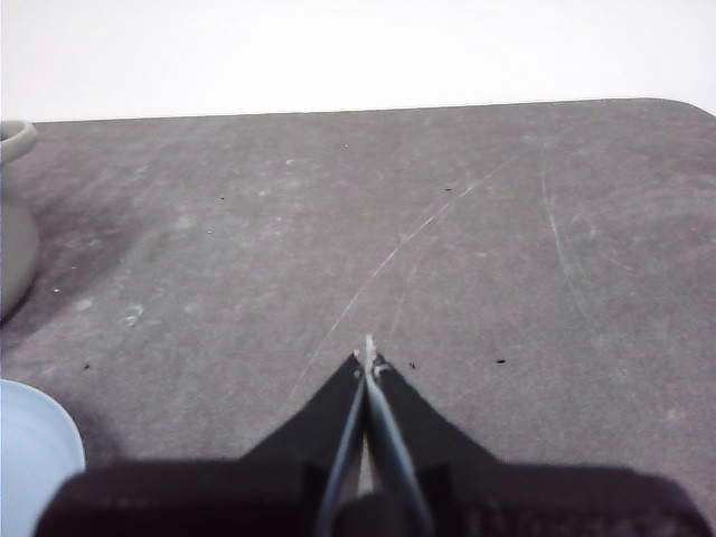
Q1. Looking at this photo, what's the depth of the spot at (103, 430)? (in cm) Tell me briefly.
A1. The distance between the lens and the spot at (103, 430) is 26.6 cm.

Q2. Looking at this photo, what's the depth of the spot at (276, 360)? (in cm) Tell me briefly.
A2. The distance between the lens and the spot at (276, 360) is 30.6 cm.

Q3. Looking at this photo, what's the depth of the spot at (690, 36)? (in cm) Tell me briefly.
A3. The distance between the lens and the spot at (690, 36) is 67.3 cm.

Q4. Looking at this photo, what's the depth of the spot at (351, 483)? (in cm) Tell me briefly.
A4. The distance between the lens and the spot at (351, 483) is 10.7 cm.

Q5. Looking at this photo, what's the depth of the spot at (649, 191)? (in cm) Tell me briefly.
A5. The distance between the lens and the spot at (649, 191) is 48.1 cm.

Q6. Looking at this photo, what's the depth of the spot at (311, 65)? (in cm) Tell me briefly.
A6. The distance between the lens and the spot at (311, 65) is 69.6 cm.

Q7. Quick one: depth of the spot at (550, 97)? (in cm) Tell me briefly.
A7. Seen from the camera, the spot at (550, 97) lies at a depth of 72.1 cm.

